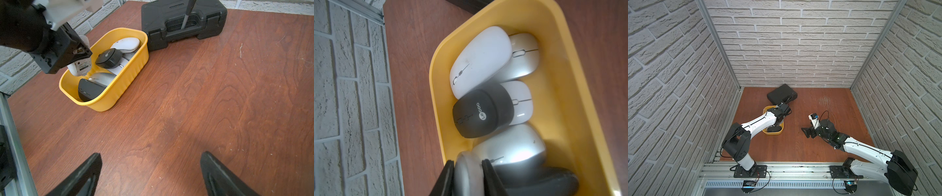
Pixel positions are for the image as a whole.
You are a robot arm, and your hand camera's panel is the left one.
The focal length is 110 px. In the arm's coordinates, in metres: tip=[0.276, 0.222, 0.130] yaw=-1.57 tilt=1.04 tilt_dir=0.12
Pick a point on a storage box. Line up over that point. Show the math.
Storage box: pixel (129, 72)
Where the gripper would land: (166, 165)
Error right in the picture ≈ -0.078 m
Error up in the picture ≈ 0.189 m
Picture right, in the arm's axes = (cos(yaw), sin(yaw)) = (cos(-1.57), sin(-1.57)) = (0.001, -1.000)
Picture up, in the arm's axes = (-sin(yaw), cos(yaw)) = (1.000, 0.001)
Move = error right × picture right + error up × picture up = -0.078 × (0.001, -1.000) + 0.189 × (1.000, 0.001) = (0.189, 0.078) m
Goal = tip + move = (0.276, 0.222) + (0.189, 0.078) = (0.465, 0.300) m
Length of the move = √(0.189² + 0.078²) = 0.204 m
Lined up already (within 0.02 m)? 0.204 ≥ 0.02, so no
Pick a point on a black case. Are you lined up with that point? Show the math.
Black case: pixel (155, 18)
Where the gripper would land: (166, 165)
Error right in the picture ≈ -0.003 m
Error up in the picture ≈ 0.367 m
Picture right, in the arm's axes = (cos(yaw), sin(yaw)) = (cos(-1.57), sin(-1.57)) = (0.001, -1.000)
Picture up, in the arm's axes = (-sin(yaw), cos(yaw)) = (1.000, 0.001)
Move = error right × picture right + error up × picture up = -0.003 × (0.001, -1.000) + 0.367 × (1.000, 0.001) = (0.367, 0.003) m
Goal = tip + move = (0.276, 0.222) + (0.367, 0.003) = (0.643, 0.225) m
Length of the move = √(0.367² + 0.003²) = 0.367 m
Lined up (within 0.02 m)? 0.367 ≥ 0.02, so no
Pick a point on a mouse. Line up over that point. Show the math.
Mouse: pixel (80, 67)
Where the gripper would land: (166, 165)
Error right in the picture ≈ -0.165 m
Error up in the picture ≈ 0.168 m
Picture right, in the arm's axes = (cos(yaw), sin(yaw)) = (cos(-1.57), sin(-1.57)) = (0.001, -1.000)
Picture up, in the arm's axes = (-sin(yaw), cos(yaw)) = (1.000, 0.001)
Move = error right × picture right + error up × picture up = -0.165 × (0.001, -1.000) + 0.168 × (1.000, 0.001) = (0.168, 0.165) m
Goal = tip + move = (0.276, 0.222) + (0.168, 0.165) = (0.444, 0.387) m
Length of the move = √(0.168² + 0.165²) = 0.235 m
Lined up already (within 0.02 m)? 0.235 ≥ 0.02, so no
